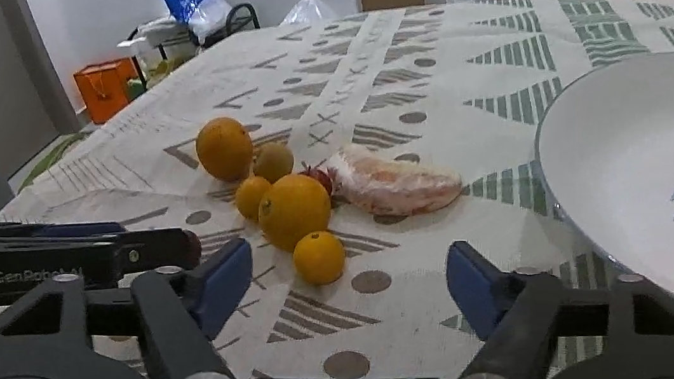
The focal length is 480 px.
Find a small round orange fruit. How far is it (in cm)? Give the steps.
Location: (223, 140)
Endpoints: (204, 169), (244, 129)
Apparent span = sqrt((244 - 204)**2 + (169 - 129)**2) = 57 px
Physical span ~ 3.8 cm
Depth = focal length * physical span / apparent span = 480 * 3.8 / 57 = 32.0 cm
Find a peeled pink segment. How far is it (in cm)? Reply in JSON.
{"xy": [382, 186], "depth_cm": 24.1}
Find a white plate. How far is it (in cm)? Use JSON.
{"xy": [611, 140], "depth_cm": 22.8}
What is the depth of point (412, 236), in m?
0.23
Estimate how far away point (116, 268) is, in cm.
16.1
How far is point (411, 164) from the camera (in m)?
0.26
